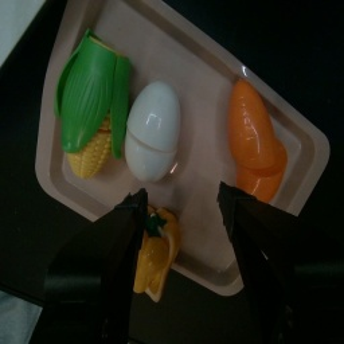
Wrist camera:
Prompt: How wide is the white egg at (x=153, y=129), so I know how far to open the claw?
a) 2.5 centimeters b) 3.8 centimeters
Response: b

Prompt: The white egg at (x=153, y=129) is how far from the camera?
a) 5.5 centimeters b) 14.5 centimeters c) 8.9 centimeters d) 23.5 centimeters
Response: b

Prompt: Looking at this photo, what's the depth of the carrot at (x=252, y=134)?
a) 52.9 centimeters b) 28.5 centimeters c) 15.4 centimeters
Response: c

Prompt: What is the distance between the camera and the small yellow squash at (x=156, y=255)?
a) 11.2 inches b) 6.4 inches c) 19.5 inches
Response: b

